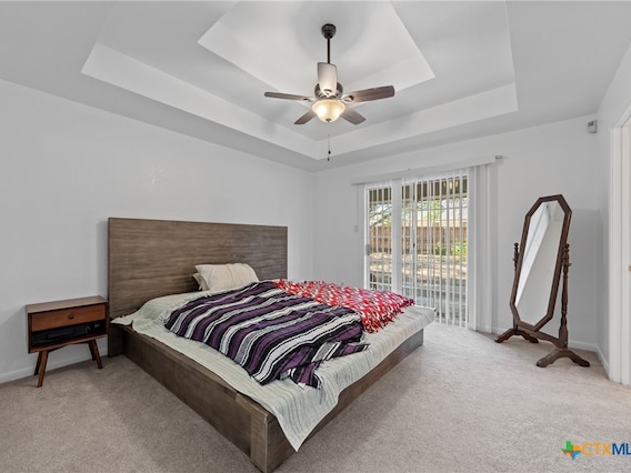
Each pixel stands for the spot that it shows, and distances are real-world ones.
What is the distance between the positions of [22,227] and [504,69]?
14.5 ft

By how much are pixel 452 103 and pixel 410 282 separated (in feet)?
7.72

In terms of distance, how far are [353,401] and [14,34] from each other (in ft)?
10.8

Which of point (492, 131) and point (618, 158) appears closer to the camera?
point (618, 158)

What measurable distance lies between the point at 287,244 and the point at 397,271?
5.72 ft

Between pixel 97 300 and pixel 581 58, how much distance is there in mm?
4266

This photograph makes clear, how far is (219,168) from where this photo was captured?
12.8 feet

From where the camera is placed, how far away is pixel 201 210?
12.2 feet

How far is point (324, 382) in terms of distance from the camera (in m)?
1.66

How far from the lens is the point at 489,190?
3.74 m

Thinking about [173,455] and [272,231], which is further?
[272,231]

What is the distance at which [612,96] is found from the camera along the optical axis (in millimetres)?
2550

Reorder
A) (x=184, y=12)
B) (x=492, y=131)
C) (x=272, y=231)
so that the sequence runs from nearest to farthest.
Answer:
(x=184, y=12)
(x=492, y=131)
(x=272, y=231)

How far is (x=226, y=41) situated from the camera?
2.43 metres

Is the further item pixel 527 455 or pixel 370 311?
pixel 370 311

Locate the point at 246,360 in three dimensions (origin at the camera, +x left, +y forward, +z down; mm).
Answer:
(426, 1808, 754)

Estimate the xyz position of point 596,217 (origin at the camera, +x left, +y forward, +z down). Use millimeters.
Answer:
(-2763, 3114, -191)

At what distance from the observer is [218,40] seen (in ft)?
7.81

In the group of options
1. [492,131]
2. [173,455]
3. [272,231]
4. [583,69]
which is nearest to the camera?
[173,455]

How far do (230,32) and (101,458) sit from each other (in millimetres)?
2973

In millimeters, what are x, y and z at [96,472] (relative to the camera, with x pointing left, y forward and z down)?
(1092, 1438, 1173)

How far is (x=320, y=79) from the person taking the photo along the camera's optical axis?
230 centimetres

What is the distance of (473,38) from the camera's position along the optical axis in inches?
94.1
